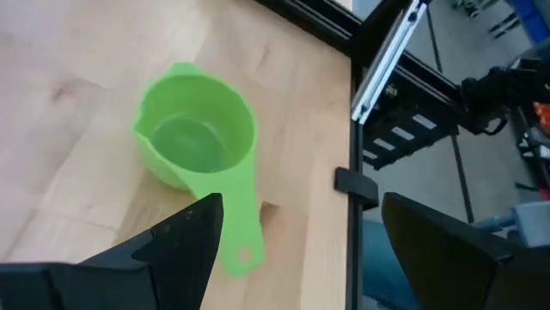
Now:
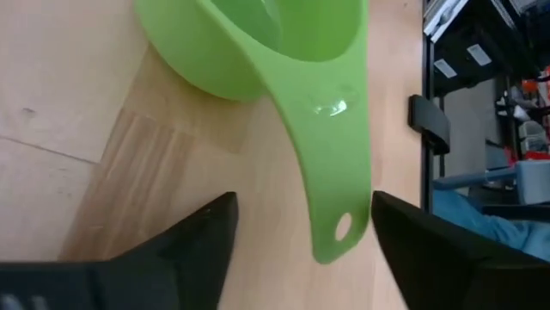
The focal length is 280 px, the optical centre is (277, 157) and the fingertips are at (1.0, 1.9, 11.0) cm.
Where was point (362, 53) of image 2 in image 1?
[251, 162]
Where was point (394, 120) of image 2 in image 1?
[322, 186]
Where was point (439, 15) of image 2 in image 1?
[360, 105]
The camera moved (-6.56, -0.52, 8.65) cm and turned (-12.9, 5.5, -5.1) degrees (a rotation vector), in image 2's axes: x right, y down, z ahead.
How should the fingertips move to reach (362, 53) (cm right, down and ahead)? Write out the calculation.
Same point in image 1: (251, 162)
Lens distortion: small
With the camera's turn undone = (251, 162) rotated by (12.9, -5.5, 5.1) degrees = (225, 94)
Parallax in x = 225 - 362 = -137 px
Pixels from centre = 225 - 277 = -52 px
Depth = (focal length × move right - pixels from centre × move ahead) / parallax = (280 × (-6.56) - (-52) × 8.65) / (-137) = (-1836.8 - (-449.8)) / (-137) = -1387 / (-137) = 10.1 cm
Right of the camera = (x - centre x) × depth / focal length = (362 - 277) × 10.1 / 280 = 3.1 cm
Down from the camera = (y - centre y) × depth / focal length = (53 - 157) × 10.1 / 280 = -3.8 cm
From the fingertips = (right, down, depth) - fingertips = (3.1, -3.8, 10.1) - (1.0, 1.9, 11.0) = (2.1, -5.7, -0.9) cm
Would closing now pinch that exact spot? no
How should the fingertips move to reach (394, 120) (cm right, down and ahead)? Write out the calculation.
Same point in image 1: (322, 186)
Lens distortion: small
With the camera's turn undone = (322, 186) rotated by (12.9, -5.5, 5.1) degrees = (295, 125)
Parallax in x = 295 - 394 = -99 px
Pixels from centre = 295 - 277 = 18 px
Depth = (focal length × move right - pixels from centre × move ahead) / parallax = (280 × (-6.56) - 18 × 8.65) / (-99) = (-1836.8 - 155.7) / (-99) = -1992.5 / (-99) = 20.1 cm
Right of the camera = (x - centre x) × depth / focal length = (394 - 277) × 20.1 / 280 = 8.4 cm
Down from the camera = (y - centre y) × depth / focal length = (120 - 157) × 20.1 / 280 = -2.7 cm
From the fingertips = (right, down, depth) - fingertips = (8.4, -2.7, 20.1) - (1.0, 1.9, 11.0) = (7.4, -4.6, 9.1) cm
Would closing now pinch that exact spot? no
